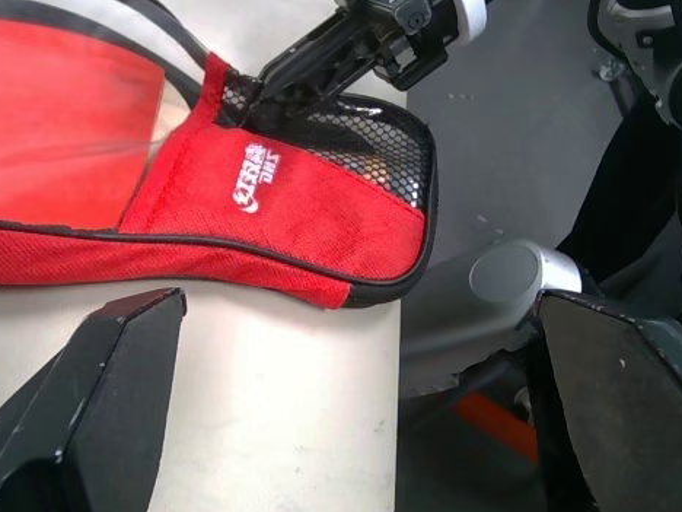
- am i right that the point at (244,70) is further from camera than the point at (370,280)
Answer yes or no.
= yes
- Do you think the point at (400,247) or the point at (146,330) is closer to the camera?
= point at (146,330)
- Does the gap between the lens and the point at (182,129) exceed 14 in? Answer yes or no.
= no
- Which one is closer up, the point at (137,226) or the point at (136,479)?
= point at (136,479)
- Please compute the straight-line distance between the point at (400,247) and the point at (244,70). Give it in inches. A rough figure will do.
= 6
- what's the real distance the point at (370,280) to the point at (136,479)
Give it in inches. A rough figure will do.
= 6
